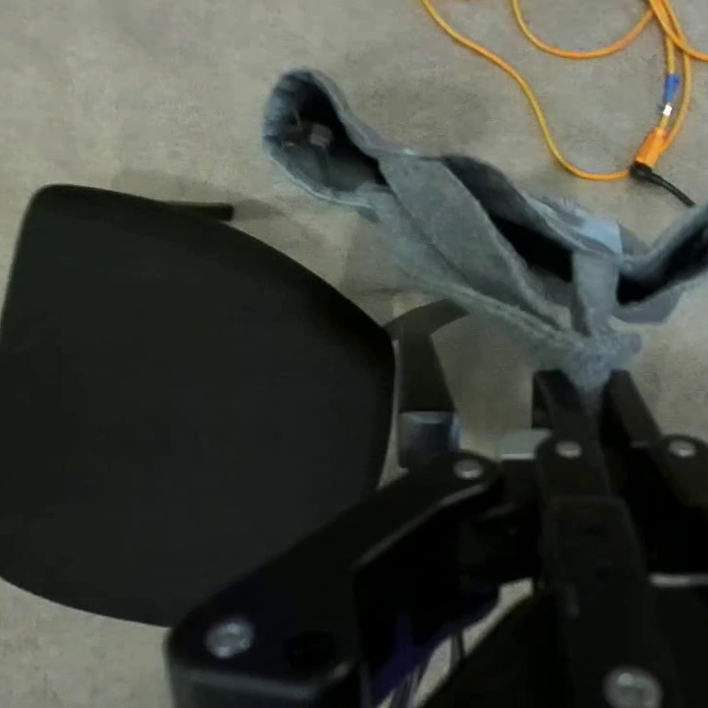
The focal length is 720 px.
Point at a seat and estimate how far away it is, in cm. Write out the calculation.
Position in the image: (190, 396)
Edges: (145, 623), (225, 226)
Apparent size = sqrt((225 - 145)^2 + (623 - 226)^2) = 405 px
Real size: about 45.0 cm
Depth = focal length * real size / apparent size = 720 * 45.0 / 405 = 80.0 cm
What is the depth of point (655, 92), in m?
1.081
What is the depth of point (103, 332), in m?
0.743
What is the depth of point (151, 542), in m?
0.785
